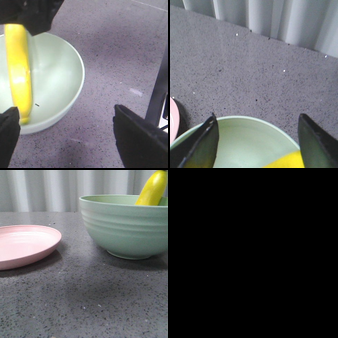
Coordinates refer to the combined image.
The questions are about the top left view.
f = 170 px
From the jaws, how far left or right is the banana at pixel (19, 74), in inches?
3.1 in left
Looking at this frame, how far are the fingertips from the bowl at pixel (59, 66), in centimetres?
~23.8 cm
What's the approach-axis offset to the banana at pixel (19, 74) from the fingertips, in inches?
~7.5 in
